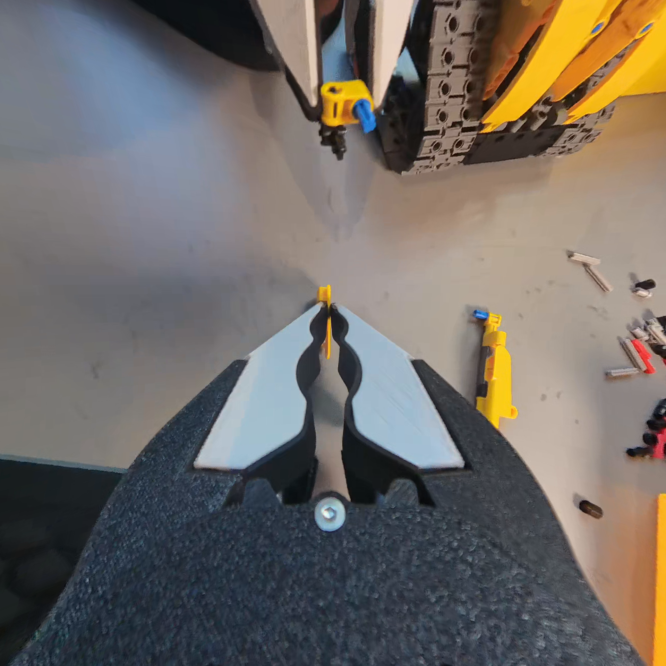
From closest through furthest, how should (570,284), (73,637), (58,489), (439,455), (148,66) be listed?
(73,637)
(439,455)
(58,489)
(148,66)
(570,284)

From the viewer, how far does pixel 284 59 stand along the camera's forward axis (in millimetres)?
82

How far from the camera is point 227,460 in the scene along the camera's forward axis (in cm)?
6.4

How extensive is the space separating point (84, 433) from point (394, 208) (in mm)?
212

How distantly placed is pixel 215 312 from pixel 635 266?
314mm

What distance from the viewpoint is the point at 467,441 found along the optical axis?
0.069m

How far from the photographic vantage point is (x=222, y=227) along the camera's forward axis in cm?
16.2

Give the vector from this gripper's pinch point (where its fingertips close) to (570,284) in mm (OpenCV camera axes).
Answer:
(173, -21, 51)

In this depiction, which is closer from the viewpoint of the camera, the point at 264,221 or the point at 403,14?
the point at 403,14

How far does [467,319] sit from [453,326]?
12mm

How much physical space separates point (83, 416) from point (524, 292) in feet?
0.870

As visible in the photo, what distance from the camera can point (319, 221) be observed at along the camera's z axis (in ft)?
0.576

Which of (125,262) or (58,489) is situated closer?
(58,489)

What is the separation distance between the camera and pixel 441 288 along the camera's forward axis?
0.599ft

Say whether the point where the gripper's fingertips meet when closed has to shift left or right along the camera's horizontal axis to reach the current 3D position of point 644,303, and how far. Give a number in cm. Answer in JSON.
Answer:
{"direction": "right", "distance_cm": 23.8}

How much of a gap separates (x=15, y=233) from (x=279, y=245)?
13.0 centimetres

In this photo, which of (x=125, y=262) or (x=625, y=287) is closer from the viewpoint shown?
(x=125, y=262)

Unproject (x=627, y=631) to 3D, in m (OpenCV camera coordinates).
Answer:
(0.166, 0.168, 0.157)

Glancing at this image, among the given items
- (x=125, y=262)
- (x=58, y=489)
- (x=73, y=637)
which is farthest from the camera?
(x=125, y=262)

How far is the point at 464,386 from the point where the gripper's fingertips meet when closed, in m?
0.095

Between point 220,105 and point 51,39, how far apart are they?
0.330 feet

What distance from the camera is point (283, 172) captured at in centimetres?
17.8

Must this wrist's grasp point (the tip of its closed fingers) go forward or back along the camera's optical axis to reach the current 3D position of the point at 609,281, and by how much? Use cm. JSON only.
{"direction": "forward", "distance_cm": 5.9}

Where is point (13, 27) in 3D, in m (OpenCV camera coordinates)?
(-0.187, -0.179, 0.163)

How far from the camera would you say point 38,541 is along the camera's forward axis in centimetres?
10.2

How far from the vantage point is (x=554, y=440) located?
175 millimetres

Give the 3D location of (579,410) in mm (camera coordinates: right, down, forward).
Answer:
(161, 51, 182)
